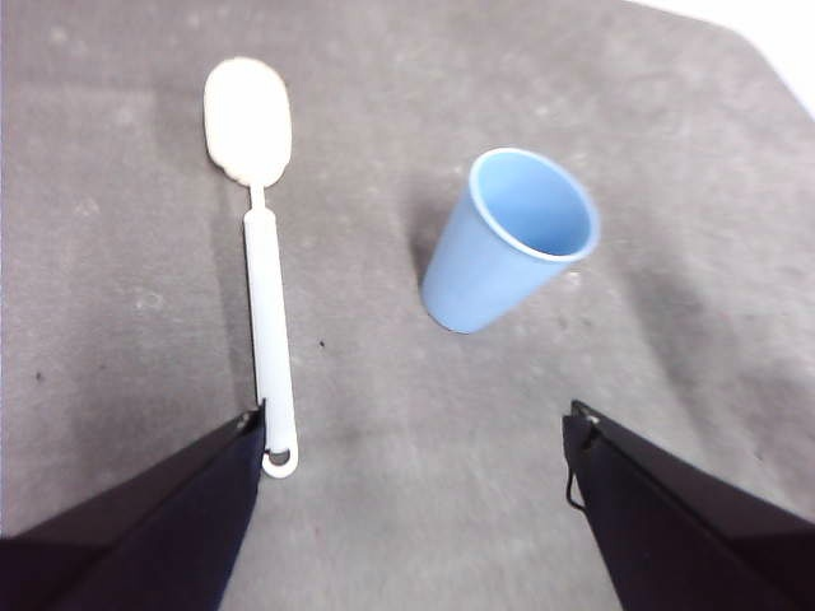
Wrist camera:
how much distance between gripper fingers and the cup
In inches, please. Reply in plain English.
10.9in from the fingertips.
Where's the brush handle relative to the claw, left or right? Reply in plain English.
I'd say left.
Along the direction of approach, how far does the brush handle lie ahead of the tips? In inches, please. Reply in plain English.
About 6.7in, forward only.
